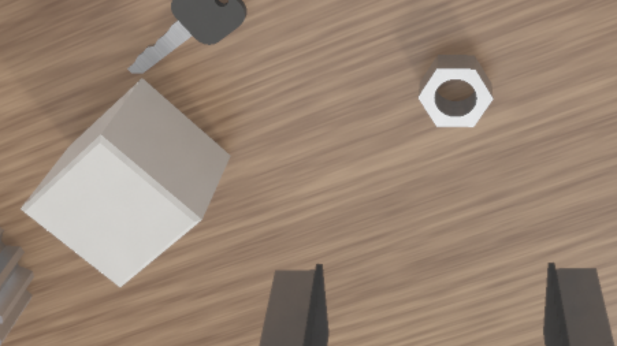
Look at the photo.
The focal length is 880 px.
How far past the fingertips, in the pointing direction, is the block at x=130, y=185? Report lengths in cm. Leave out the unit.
10.3
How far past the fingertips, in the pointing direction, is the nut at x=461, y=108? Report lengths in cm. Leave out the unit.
13.3
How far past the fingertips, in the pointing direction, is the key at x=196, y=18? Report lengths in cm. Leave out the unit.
14.0
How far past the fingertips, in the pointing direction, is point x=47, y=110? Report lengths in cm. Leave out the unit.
14.2
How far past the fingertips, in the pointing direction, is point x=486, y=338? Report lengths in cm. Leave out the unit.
13.0
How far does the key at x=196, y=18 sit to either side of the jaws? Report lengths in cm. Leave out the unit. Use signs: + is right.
-7.0
